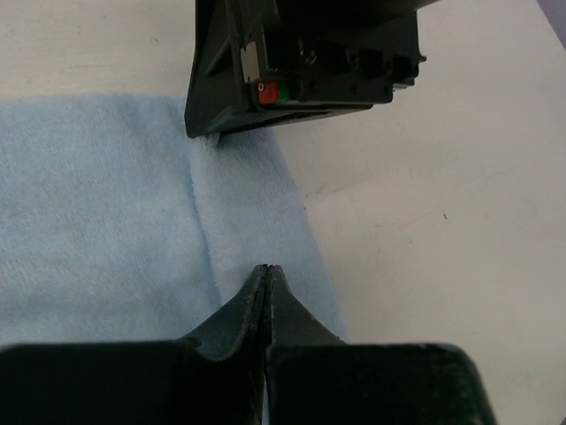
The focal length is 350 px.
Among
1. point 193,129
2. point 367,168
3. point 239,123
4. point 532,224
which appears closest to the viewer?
point 239,123

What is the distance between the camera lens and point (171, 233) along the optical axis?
6.96 inches

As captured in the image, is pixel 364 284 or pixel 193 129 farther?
pixel 364 284

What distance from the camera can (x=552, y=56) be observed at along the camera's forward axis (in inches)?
15.86

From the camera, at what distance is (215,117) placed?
145 millimetres

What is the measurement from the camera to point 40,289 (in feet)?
0.487

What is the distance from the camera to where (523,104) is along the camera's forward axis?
34.7 cm

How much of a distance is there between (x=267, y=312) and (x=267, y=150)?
5.26 inches

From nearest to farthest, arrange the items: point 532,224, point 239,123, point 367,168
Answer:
point 239,123, point 367,168, point 532,224

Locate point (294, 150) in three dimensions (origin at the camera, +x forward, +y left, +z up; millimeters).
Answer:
(222, -3, 42)

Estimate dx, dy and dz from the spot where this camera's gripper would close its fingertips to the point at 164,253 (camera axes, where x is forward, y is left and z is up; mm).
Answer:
(25, 54, 5)

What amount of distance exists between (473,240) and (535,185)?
11.1 centimetres

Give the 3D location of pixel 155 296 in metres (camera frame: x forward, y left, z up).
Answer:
(0.165, 0.064, -0.039)

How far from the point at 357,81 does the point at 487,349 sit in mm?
218

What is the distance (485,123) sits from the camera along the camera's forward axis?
31.1cm

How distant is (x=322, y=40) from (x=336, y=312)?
0.489ft

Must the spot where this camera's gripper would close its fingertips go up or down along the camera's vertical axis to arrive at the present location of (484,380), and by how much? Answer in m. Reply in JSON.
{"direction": "down", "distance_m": 0.086}

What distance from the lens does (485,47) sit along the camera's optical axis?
0.351 metres

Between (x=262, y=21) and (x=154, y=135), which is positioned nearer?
(x=262, y=21)

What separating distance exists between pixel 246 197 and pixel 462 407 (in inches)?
6.87

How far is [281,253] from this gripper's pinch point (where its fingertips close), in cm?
4.9

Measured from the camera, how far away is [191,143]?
0.194m

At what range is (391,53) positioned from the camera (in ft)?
0.385

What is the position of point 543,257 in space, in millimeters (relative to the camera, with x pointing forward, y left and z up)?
(289, -216, -35)

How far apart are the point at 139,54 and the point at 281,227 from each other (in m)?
0.131

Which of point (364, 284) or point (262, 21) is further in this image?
point (364, 284)

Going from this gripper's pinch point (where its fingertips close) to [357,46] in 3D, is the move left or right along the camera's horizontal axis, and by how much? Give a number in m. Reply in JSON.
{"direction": "right", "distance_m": 0.030}
